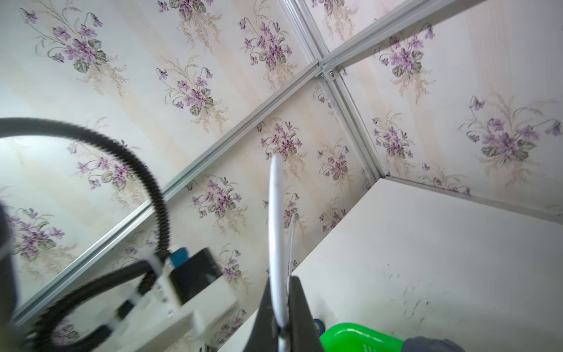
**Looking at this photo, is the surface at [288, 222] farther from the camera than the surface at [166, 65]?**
Yes

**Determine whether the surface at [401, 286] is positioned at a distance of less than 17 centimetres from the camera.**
No

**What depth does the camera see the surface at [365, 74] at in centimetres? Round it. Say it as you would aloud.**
Forty-nine centimetres

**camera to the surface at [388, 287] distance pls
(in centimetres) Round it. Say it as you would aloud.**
Forty centimetres

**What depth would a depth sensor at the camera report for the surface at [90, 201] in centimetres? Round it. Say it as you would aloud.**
Forty-three centimetres

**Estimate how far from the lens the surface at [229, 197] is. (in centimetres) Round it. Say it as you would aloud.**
Fifty-four centimetres

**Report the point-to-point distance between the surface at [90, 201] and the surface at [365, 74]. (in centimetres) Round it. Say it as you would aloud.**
Sixty-nine centimetres

